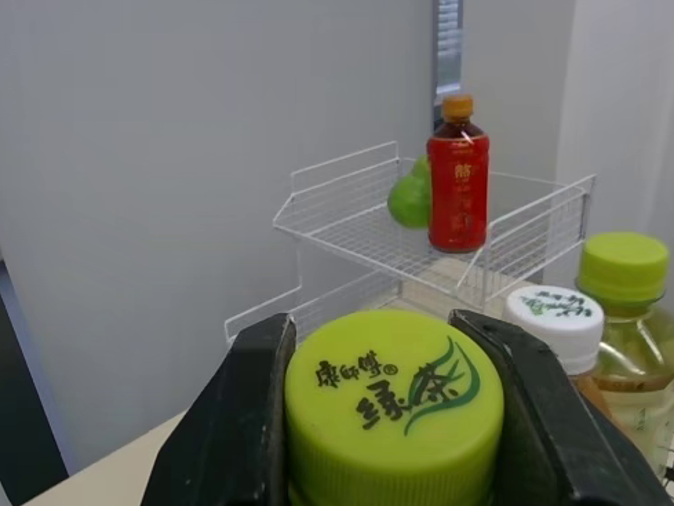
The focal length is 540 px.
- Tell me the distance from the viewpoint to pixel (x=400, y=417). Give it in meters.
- About 0.069 meters
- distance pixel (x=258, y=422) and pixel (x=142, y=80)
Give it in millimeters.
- About 608 millimeters
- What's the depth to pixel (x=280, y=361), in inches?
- About 3.1 inches
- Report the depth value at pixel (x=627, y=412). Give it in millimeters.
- About 169 millimeters
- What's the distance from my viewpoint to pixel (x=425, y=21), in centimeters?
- About 85.9 centimeters
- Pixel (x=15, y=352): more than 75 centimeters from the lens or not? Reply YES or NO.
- NO
